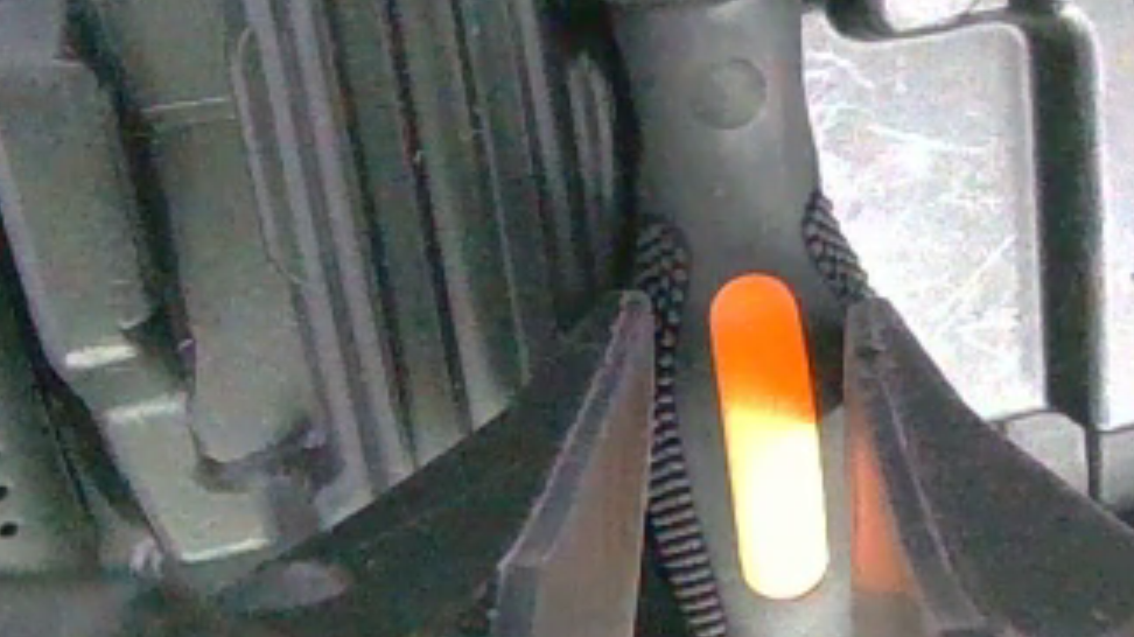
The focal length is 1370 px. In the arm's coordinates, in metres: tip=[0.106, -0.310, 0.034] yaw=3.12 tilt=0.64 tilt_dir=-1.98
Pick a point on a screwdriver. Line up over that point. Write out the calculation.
Screwdriver: at (747, 267)
Where the gripper would land: (740, 331)
Gap right in the image ~ -0.001 m
Gap up in the image ~ 0.010 m
Image right, in the arm's axes = (cos(yaw), sin(yaw)) = (cos(3.12), sin(3.12)) = (-1.000, 0.022)
Image up, in the arm's axes = (-sin(yaw), cos(yaw)) = (-0.022, -1.000)
Move = gap right * image right + gap up * image up = -0.001 * (-1.000, 0.022) + 0.010 * (-0.022, -1.000) = (0.001, -0.010) m
Goal = tip + move = (0.106, -0.310) + (0.001, -0.010) = (0.107, -0.320) m
Length of the move = sqrt(0.001**2 + (-0.010)**2) = 0.010 m
Already lined up (within 0.02 m)? 0.010 < 0.02, so yes
